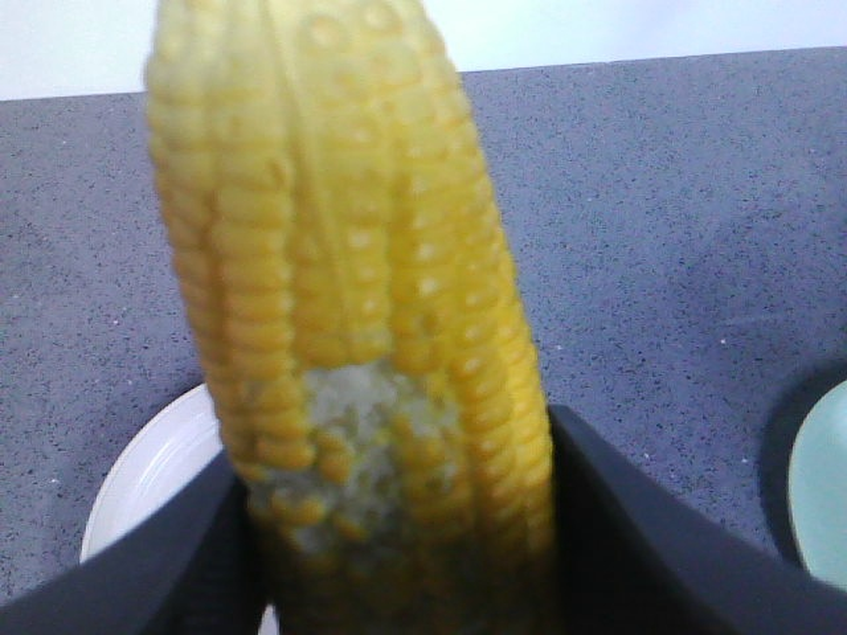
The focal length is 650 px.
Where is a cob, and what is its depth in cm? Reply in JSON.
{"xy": [346, 267], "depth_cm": 7.8}
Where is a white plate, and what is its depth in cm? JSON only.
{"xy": [178, 443], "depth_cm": 38.2}
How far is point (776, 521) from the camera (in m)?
0.388
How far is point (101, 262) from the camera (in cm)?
45.8
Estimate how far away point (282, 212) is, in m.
0.076
